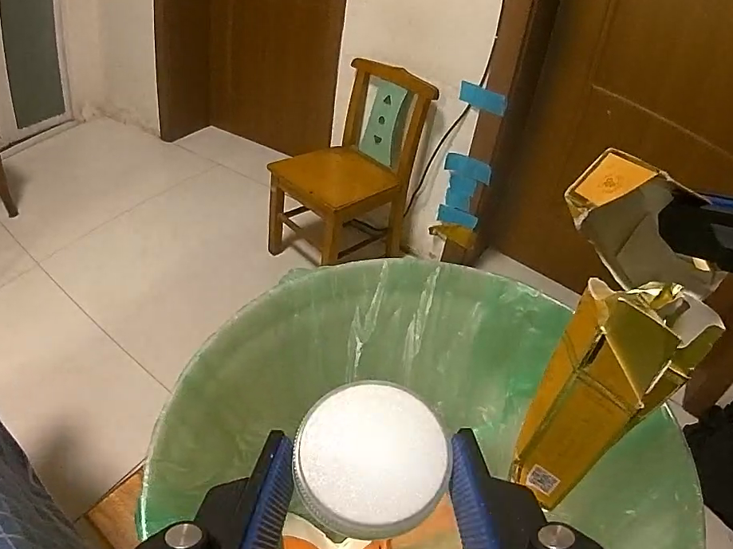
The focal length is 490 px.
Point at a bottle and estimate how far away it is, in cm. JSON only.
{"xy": [368, 469], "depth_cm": 10.7}
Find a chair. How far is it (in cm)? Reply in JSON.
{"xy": [348, 174], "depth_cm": 117.6}
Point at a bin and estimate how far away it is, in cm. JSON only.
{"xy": [244, 382], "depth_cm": 21.2}
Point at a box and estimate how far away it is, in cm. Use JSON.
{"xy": [595, 390], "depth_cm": 11.8}
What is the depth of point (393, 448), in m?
0.110
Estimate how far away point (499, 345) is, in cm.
25.4
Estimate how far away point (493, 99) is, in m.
0.999
